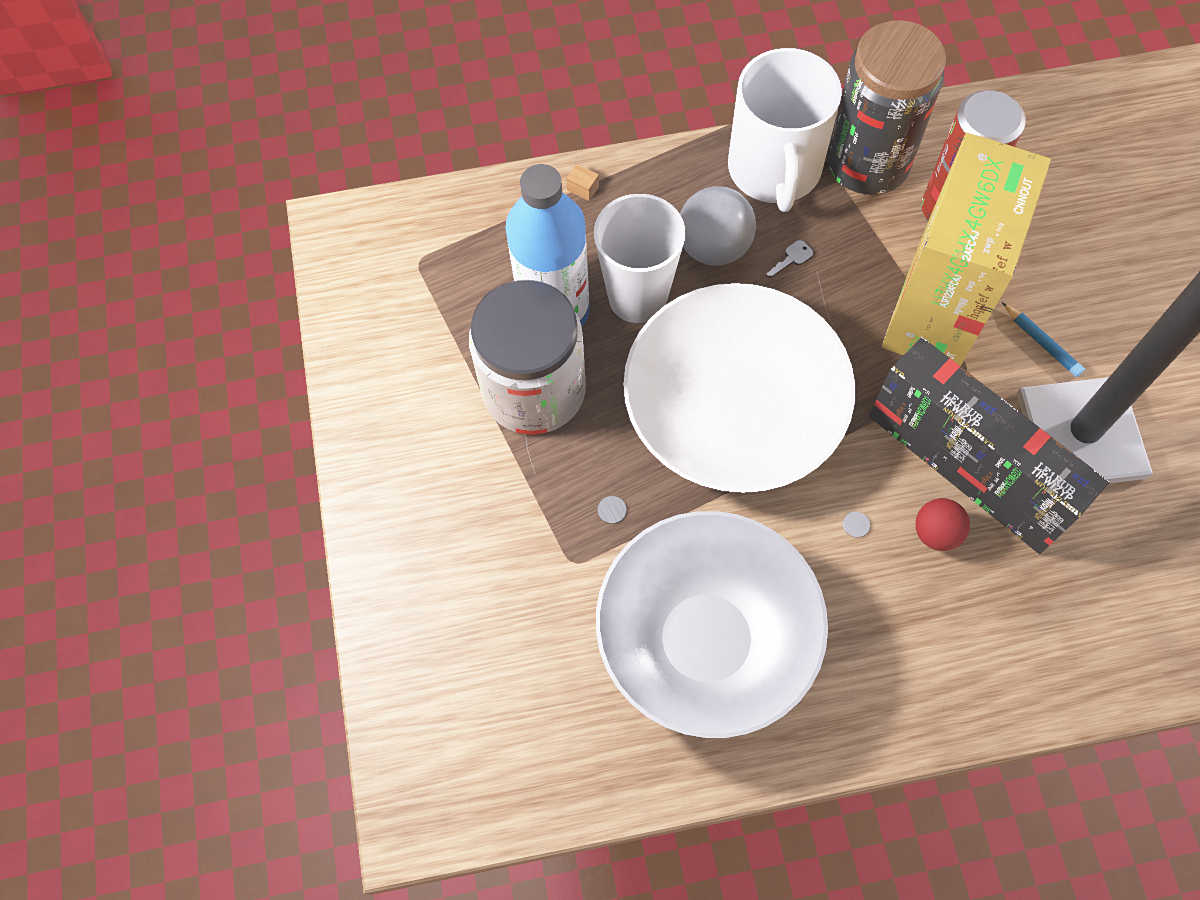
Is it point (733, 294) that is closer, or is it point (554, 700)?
point (554, 700)

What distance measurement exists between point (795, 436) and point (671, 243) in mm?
187

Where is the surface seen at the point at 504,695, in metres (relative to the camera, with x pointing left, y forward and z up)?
(0.072, 0.912, -0.186)

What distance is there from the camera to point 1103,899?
1550 mm

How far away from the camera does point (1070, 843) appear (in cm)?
157.7

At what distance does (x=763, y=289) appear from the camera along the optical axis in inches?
38.83

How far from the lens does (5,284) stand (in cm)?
192.9

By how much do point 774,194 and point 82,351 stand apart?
1.266 meters

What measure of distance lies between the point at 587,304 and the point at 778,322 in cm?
16.1

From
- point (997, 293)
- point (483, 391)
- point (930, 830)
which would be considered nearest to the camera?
point (997, 293)

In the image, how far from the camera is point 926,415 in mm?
921

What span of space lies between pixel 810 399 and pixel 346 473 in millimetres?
385

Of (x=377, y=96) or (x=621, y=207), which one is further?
(x=377, y=96)

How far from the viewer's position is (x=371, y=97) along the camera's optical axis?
205.8 cm

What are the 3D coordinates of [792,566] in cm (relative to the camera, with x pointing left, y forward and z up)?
(-14.4, 90.1, -8.7)

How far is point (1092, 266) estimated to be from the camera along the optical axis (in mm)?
1046

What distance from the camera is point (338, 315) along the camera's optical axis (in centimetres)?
104.0
